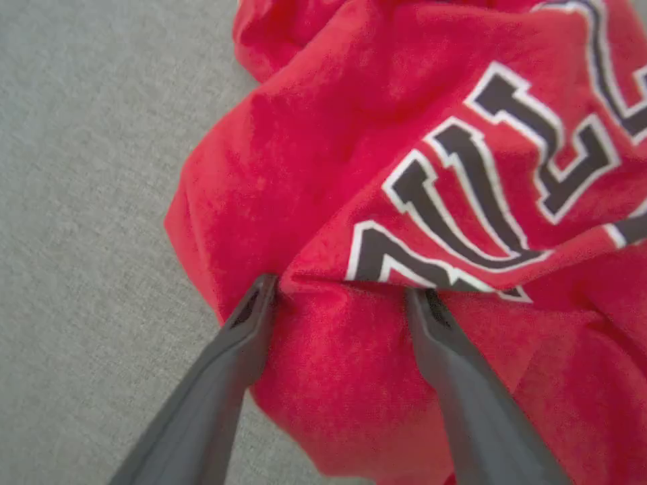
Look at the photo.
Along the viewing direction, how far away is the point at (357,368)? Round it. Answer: 4 in
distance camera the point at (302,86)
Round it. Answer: 4 in
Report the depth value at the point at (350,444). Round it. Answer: 4 in
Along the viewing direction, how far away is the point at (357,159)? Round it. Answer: 4 in
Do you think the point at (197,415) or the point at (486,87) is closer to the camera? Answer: the point at (197,415)
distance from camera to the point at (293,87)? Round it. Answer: 4 in
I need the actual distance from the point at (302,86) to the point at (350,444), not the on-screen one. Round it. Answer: 4 in
